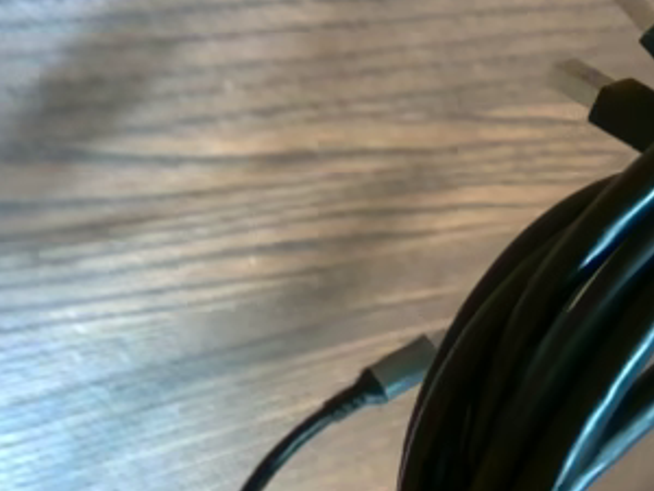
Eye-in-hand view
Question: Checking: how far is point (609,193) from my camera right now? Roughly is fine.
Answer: 8 cm

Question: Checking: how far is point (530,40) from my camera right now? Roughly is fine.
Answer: 26 cm

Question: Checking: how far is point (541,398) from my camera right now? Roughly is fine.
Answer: 8 cm

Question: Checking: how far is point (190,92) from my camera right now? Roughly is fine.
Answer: 21 cm

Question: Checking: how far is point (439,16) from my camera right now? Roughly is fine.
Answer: 24 cm

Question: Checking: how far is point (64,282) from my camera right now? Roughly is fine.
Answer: 22 cm

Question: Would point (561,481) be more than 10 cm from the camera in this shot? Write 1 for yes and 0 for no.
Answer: 0

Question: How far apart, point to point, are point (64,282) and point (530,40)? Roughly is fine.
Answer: 18 cm

